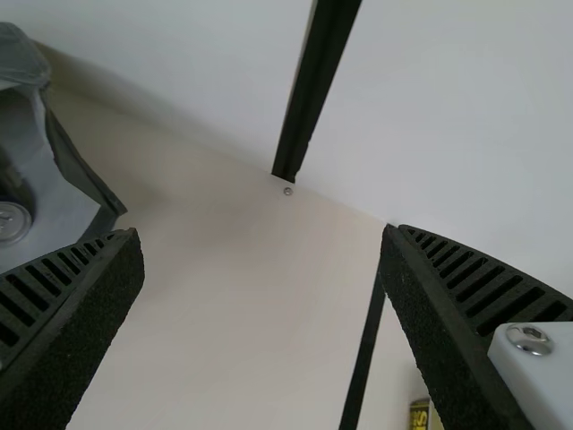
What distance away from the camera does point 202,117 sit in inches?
19.76

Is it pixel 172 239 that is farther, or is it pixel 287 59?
pixel 172 239

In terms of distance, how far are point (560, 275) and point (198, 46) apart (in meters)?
0.578

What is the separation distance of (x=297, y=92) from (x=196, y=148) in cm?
20.1

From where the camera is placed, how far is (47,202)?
37.1 centimetres

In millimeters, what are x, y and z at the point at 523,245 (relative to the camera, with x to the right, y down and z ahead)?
(324, 43, 478)

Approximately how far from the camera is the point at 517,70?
12.44 inches

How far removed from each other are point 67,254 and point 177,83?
0.428 meters

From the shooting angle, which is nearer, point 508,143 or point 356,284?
point 508,143

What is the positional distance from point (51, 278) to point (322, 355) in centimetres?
37.7

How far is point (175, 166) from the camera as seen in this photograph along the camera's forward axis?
1.691 feet

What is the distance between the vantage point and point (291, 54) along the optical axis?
1.249 ft

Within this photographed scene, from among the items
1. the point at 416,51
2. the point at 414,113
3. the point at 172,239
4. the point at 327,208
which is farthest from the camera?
the point at 327,208

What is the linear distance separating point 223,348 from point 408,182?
1.015 ft

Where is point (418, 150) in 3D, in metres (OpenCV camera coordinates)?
(0.157, -0.077, 0.418)

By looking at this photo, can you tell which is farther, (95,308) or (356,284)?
(356,284)

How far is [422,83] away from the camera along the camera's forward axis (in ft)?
1.168

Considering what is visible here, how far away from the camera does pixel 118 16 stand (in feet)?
1.380

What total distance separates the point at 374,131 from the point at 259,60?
158mm

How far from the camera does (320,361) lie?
41.1 centimetres

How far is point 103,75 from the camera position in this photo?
0.504m

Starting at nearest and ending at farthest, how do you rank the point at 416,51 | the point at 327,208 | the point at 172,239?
1. the point at 416,51
2. the point at 172,239
3. the point at 327,208

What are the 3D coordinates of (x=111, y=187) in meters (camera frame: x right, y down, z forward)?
(-0.239, -0.036, 0.476)
